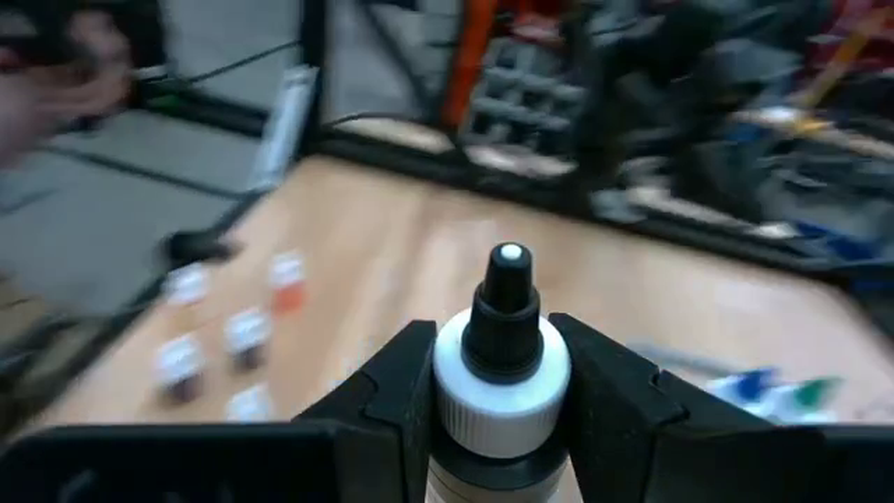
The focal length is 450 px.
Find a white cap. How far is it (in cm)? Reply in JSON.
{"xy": [497, 417], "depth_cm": 8.0}
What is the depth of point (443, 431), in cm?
9.0
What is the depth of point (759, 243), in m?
0.62
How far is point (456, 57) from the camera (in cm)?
235.3
